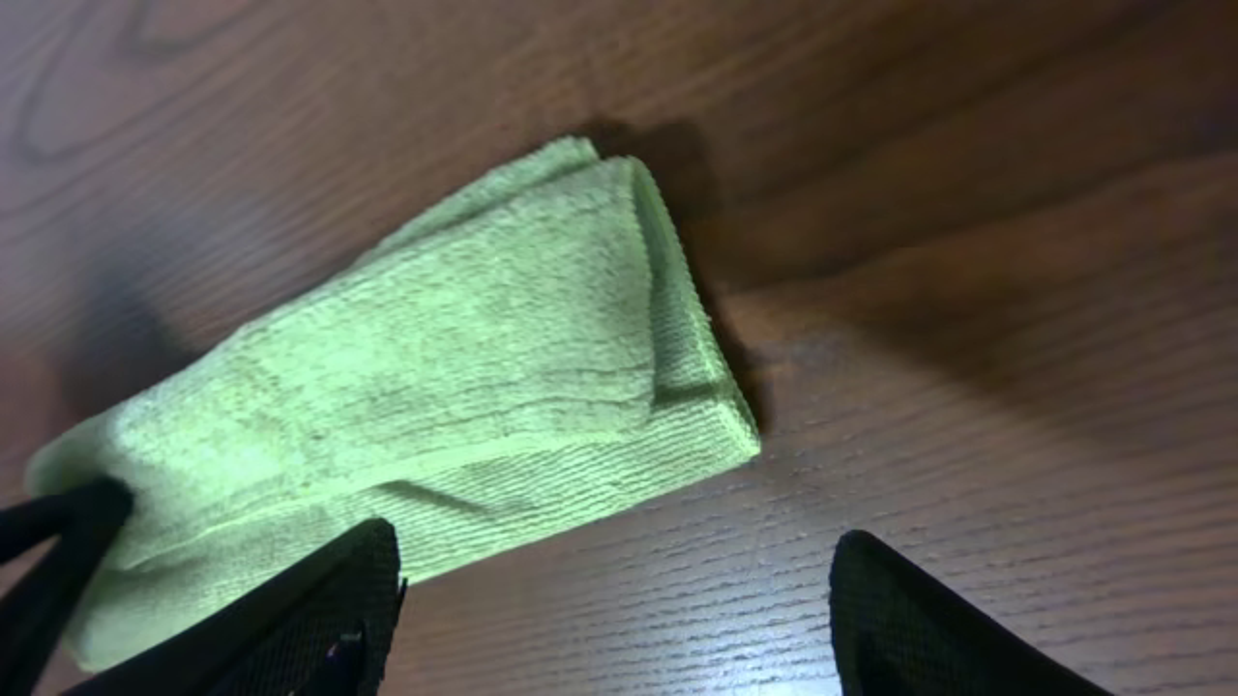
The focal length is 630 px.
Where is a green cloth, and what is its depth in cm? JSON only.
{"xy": [484, 395], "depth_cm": 17.7}
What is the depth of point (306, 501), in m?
0.214
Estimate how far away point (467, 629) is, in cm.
21.0
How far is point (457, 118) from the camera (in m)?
0.214
